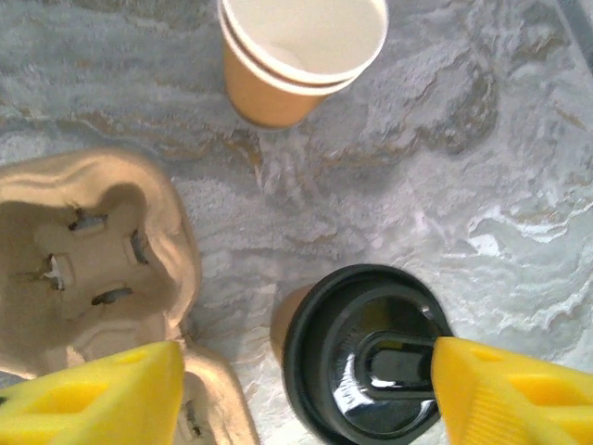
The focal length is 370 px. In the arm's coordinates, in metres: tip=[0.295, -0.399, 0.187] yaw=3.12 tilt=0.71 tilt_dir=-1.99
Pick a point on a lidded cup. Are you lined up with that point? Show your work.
Lidded cup: pixel (366, 353)
Spot straight below the gripper: (228, 320)
Gap right in the image: about 0.047 m
Gap up in the image: about -0.009 m
Image right, in the arm's axes = (cos(yaw), sin(yaw)) = (cos(3.12), sin(3.12)) = (-1.000, 0.022)
Image up, in the arm's axes = (-sin(yaw), cos(yaw)) = (-0.022, -1.000)
Move = gap right * image right + gap up * image up = 0.047 * (-1.000, 0.022) + (-0.009) * (-0.022, -1.000) = (-0.047, 0.010) m
Target = tip + move = (0.295, -0.399) + (-0.047, 0.010) = (0.248, -0.389) m
Length of the move = sqrt((-0.047)^2 + 0.010^2) = 0.048 m
Lined up (within 0.02 m)? 0.048 >= 0.02, so no
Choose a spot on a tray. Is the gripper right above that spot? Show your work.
Tray: pixel (93, 250)
Spot straight below the gripper: (228, 320)
Gap right in the image: about -0.084 m
Gap up in the image: about 0.042 m
Image right, in the arm's axes = (cos(yaw), sin(yaw)) = (cos(3.12), sin(3.12)) = (-1.000, 0.022)
Image up, in the arm's axes = (-sin(yaw), cos(yaw)) = (-0.022, -1.000)
Move = gap right * image right + gap up * image up = -0.084 * (-1.000, 0.022) + 0.042 * (-0.022, -1.000) = (0.083, -0.044) m
Target = tip + move = (0.295, -0.399) + (0.083, -0.044) = (0.378, -0.443) m
Length of the move = sqrt(0.083^2 + (-0.044)^2) = 0.094 m
Lined up (within 0.02 m)? 0.094 >= 0.02, so no
